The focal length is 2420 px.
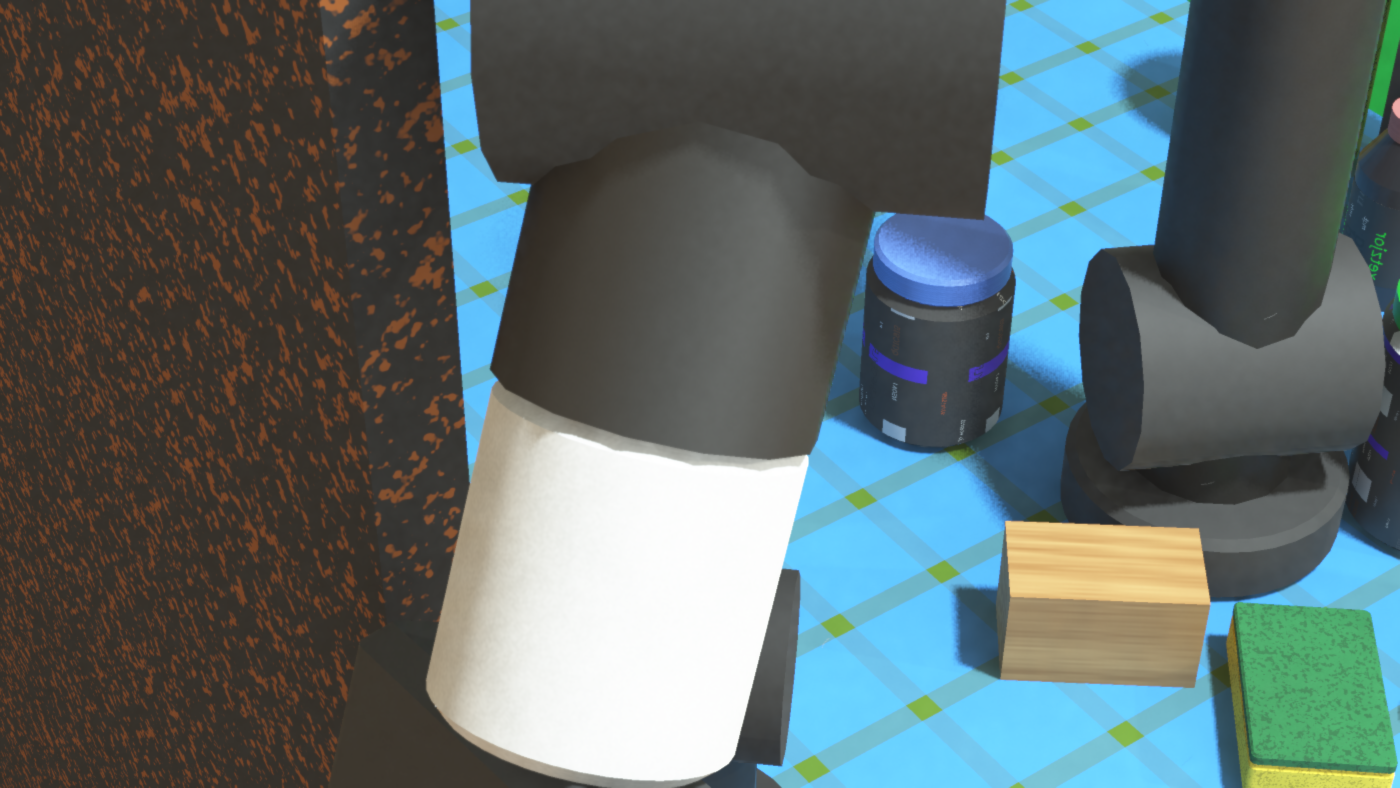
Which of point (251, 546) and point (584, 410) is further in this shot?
point (251, 546)

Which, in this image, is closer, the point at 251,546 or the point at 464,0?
the point at 251,546

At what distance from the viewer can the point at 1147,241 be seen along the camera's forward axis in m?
1.283

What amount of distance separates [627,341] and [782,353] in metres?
0.024

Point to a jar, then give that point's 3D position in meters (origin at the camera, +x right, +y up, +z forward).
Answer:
(936, 328), at (0.108, 0.030, 1.099)

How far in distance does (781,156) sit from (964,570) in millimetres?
750

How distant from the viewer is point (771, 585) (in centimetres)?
38.4

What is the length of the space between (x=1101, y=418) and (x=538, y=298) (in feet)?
2.420

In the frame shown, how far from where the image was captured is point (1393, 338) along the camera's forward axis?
41.20 inches

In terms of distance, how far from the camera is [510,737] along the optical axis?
374mm

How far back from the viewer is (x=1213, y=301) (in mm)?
1005

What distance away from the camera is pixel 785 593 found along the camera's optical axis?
0.840m

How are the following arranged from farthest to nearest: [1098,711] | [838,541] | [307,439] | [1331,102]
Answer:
[838,541]
[1098,711]
[1331,102]
[307,439]

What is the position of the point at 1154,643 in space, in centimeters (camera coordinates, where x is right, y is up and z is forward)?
(19.1, -10.5, 101.6)

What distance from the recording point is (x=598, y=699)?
0.370 metres

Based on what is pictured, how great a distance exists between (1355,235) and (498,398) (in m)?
0.923

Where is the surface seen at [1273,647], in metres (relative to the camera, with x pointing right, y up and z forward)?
(0.241, -0.106, 1.014)

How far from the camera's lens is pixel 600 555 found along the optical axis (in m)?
0.366
